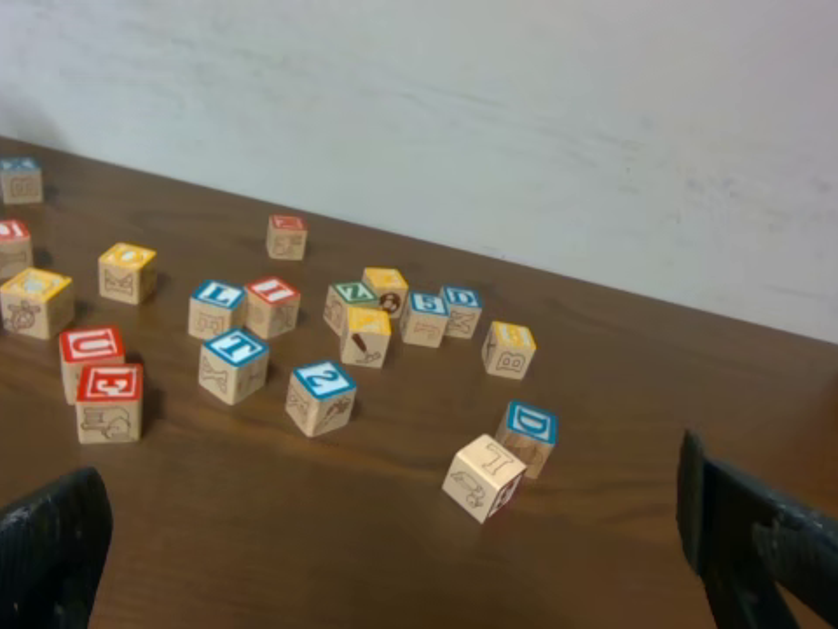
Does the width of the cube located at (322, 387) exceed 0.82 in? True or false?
True
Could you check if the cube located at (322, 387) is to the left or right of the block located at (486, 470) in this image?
left
